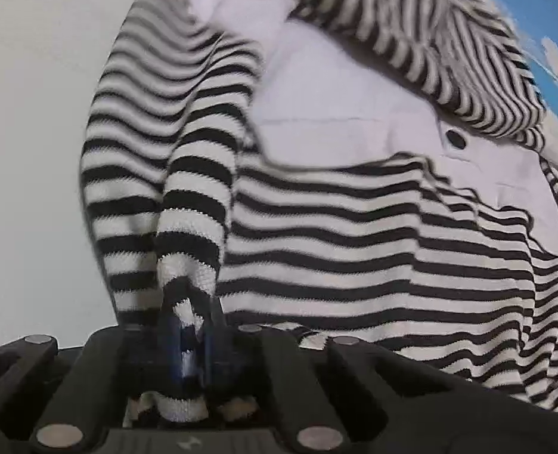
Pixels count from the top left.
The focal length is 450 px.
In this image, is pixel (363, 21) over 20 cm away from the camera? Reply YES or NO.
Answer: YES
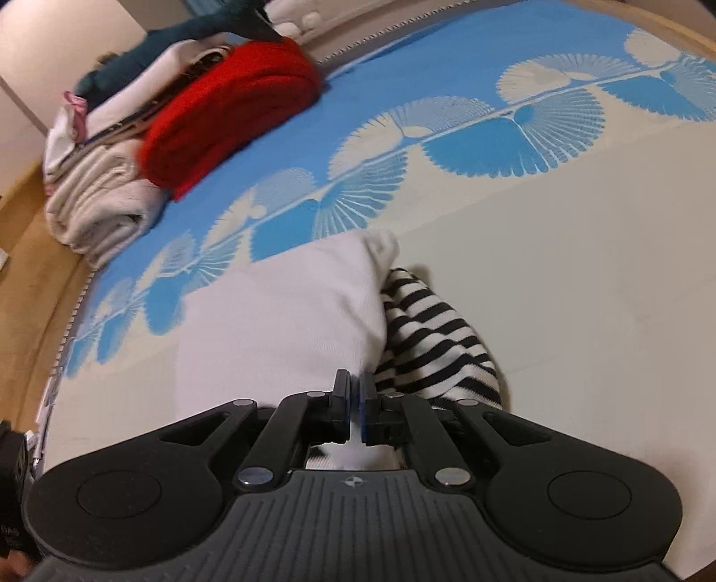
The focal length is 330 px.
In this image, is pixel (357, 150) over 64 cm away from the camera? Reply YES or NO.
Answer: NO
